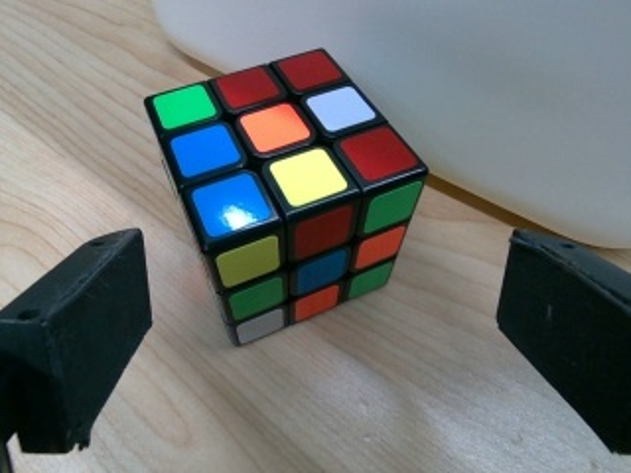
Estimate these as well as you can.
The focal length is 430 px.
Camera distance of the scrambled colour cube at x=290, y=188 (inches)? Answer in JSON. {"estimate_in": 3.8}
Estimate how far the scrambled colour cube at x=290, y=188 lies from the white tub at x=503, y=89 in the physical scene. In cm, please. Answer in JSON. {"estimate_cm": 6.9}
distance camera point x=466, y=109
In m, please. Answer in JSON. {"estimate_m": 0.132}
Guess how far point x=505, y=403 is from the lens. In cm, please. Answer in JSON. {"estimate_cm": 12.8}
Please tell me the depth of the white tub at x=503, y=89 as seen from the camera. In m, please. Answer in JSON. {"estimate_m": 0.121}
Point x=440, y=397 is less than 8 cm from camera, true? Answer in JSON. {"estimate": false}
